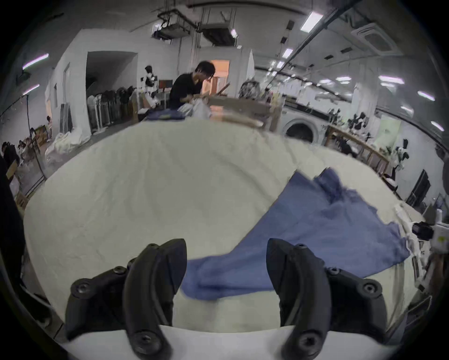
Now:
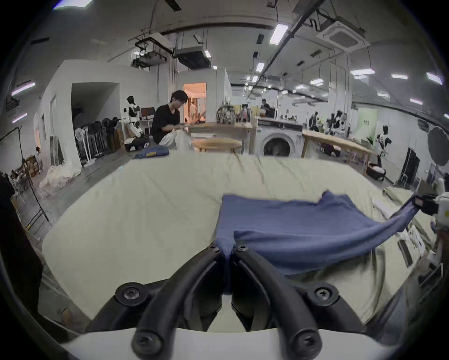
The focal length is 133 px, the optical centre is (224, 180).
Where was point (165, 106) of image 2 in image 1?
[188, 75]
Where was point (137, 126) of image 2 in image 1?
[152, 97]
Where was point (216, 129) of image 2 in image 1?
[237, 105]
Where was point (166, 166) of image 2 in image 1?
[180, 130]
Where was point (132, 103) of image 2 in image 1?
[150, 72]
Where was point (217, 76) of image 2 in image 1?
[242, 56]
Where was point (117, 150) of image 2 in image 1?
[129, 120]
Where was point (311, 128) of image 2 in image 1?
[332, 124]
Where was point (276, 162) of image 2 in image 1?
[302, 144]
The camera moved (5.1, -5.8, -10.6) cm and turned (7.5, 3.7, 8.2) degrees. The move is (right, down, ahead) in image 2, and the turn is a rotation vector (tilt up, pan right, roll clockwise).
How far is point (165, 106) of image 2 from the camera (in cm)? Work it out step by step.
In image 1: (188, 75)
Lens distortion: too large to triangulate
Depth ~ 146.7 cm
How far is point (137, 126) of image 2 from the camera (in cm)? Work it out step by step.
In image 1: (152, 97)
Lens distortion: too large to triangulate
Depth ~ 294.3 cm
